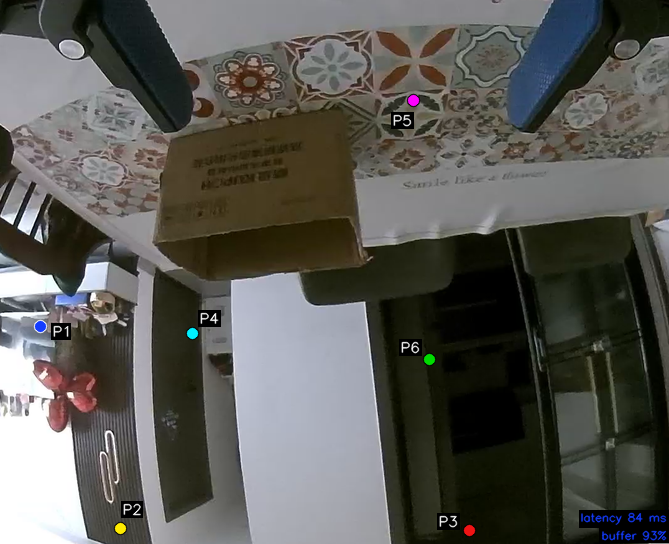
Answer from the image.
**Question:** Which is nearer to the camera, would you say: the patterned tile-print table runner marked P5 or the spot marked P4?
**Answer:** The patterned tile-print table runner marked P5

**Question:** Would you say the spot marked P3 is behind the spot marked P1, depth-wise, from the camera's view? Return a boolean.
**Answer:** False

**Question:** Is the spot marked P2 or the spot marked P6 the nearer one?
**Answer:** The spot marked P6

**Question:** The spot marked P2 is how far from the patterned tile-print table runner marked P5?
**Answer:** 3.19 m

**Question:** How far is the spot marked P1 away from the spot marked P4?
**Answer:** 1.50 m

